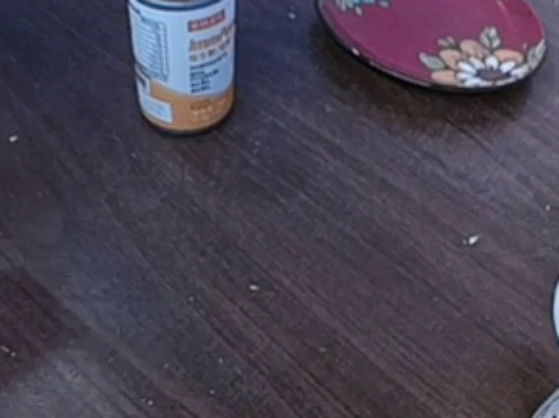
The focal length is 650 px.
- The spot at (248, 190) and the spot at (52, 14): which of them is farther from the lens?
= spot at (52, 14)
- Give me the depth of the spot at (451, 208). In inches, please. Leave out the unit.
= 12.9
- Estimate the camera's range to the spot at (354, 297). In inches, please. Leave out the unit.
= 11.5
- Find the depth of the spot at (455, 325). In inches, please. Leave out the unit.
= 11.3
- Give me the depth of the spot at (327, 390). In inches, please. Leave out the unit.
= 10.4
